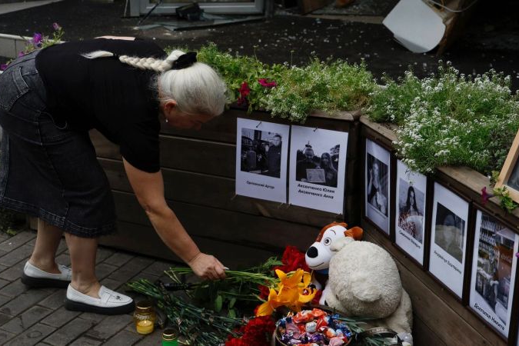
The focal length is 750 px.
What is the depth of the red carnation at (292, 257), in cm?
352.7
